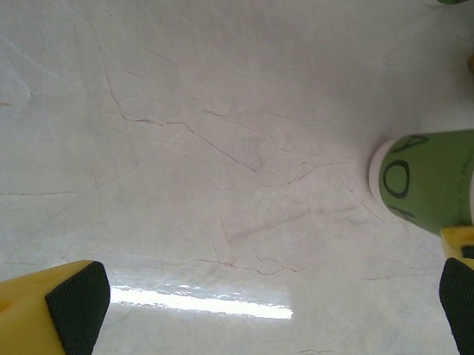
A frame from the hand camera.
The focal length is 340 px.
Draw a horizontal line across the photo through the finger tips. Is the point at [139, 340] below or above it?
Below
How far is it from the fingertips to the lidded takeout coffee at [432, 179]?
About 14.8 centimetres
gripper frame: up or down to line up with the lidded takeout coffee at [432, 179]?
Down
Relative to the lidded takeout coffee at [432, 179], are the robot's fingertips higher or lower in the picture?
Lower
